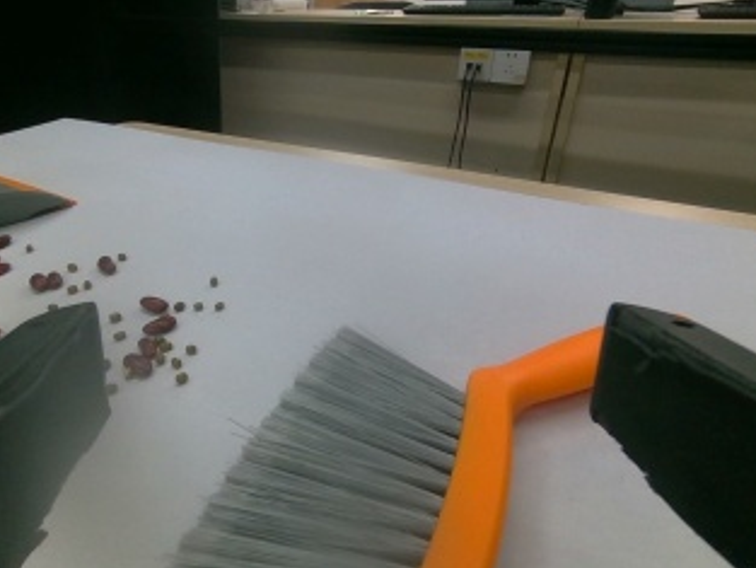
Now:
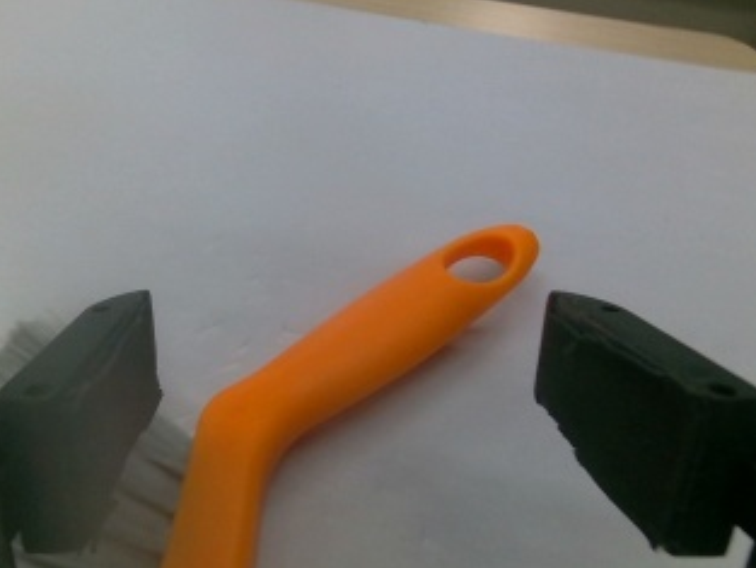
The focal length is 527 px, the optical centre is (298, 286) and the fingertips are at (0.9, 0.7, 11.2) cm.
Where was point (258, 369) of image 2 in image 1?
[498, 363]
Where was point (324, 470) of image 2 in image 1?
[546, 432]
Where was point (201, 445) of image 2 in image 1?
[474, 389]
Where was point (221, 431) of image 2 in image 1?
[484, 385]
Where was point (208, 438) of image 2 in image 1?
[478, 387]
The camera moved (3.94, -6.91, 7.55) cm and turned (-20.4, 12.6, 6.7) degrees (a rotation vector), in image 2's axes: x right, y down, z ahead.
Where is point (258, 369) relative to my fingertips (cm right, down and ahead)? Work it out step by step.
In image 1: (498, 363)
Lens distortion: small
Without the rotation = (498, 363) rotated by (20.4, -12.6, -6.7) degrees = (372, 157)
Parallax in y = 157 - 369 = -212 px
Pixels from centre = 157 - 286 = -129 px
Depth = (focal length * move down - pixels from centre * move ahead) / parallax = (527 * (-6.91) - (-129) * 7.55) / (-212) = (-3641.57 - (-973.95)) / (-212) = -2667.62 / (-212) = 12.6 cm
Right of the camera = (x - centre x) * depth / focal length = (258 - 298) * 12.6 / 527 = -1.0 cm
Down from the camera = (y - centre y) * depth / focal length = (369 - 286) * 12.6 / 527 = 2.0 cm
From the fingertips = (right, down, depth) - fingertips = (-1.0, 2.0, 12.6) - (0.9, 0.7, 11.2) = (-1.9, 1.3, 1.4) cm
Would closing now pinch that exact spot? maybe
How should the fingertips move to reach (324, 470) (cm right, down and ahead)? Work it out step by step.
In image 1: (546, 432)
Lens distortion: small
Without the rotation = (546, 432) rotated by (20.4, -12.6, -6.7) degrees = (414, 216)
Parallax in y = 216 - 470 = -254 px
Pixels from centre = 216 - 286 = -70 px
Depth = (focal length * move down - pixels from centre * move ahead) / parallax = (527 * (-6.91) - (-70) * 7.55) / (-254) = (-3641.57 - (-528.5)) / (-254) = -3113.07 / (-254) = 12.3 cm
Right of the camera = (x - centre x) * depth / focal length = (324 - 298) * 12.3 / 527 = 0.6 cm
Down from the camera = (y - centre y) * depth / focal length = (470 - 286) * 12.3 / 527 = 4.3 cm
From the fingertips = (right, down, depth) - fingertips = (0.6, 4.3, 12.3) - (0.9, 0.7, 11.2) = (-0.3, 3.6, 1.1) cm
Would closing now pinch that exact spot? no
